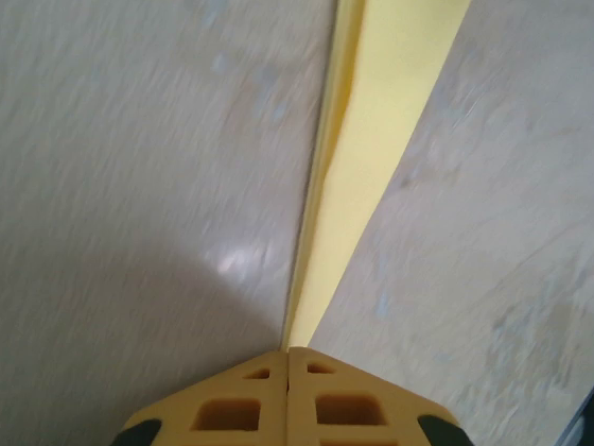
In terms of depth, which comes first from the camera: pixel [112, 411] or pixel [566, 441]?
pixel [112, 411]
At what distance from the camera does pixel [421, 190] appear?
approx. 0.115 m
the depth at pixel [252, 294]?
approx. 0.085 m
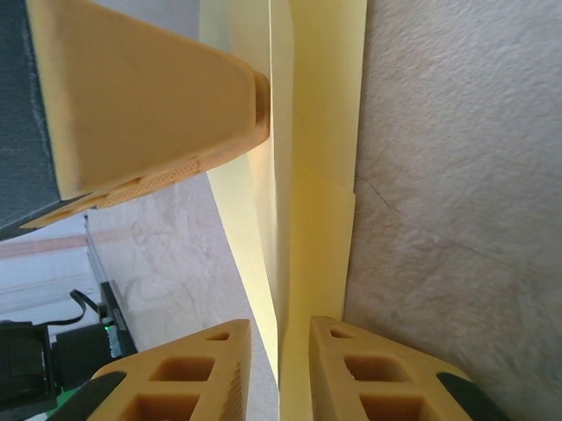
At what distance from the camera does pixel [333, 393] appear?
approx. 0.058 m
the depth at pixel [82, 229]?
approx. 0.653 m
